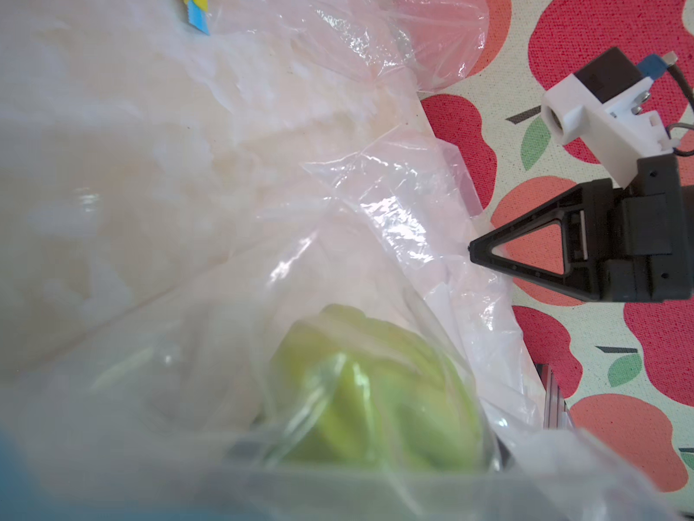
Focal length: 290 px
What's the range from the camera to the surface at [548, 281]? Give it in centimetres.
I'd estimate 16.3 cm.
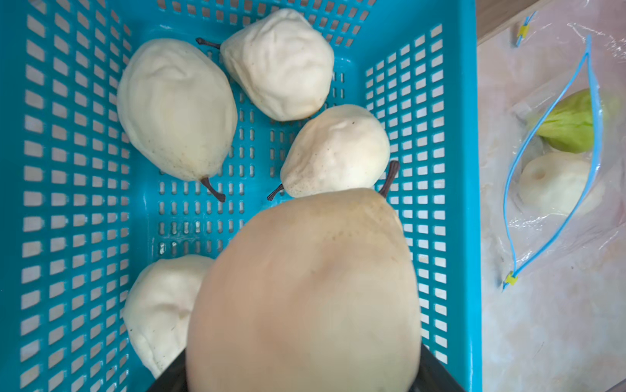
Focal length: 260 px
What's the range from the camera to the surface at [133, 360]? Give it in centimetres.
I'd estimate 18.9 cm.
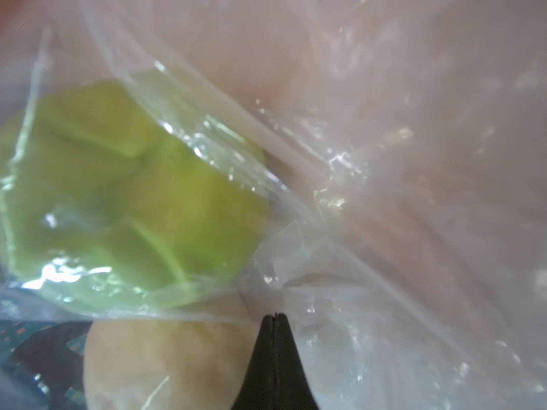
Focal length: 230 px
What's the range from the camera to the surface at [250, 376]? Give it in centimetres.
I'd estimate 6.6 cm.
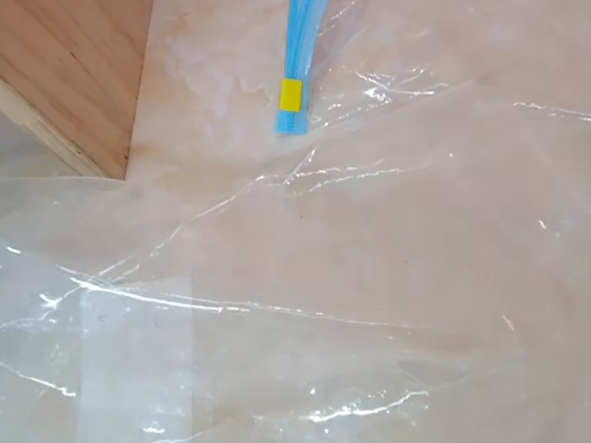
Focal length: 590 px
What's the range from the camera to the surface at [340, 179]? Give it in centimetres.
I'd estimate 26.6 cm.
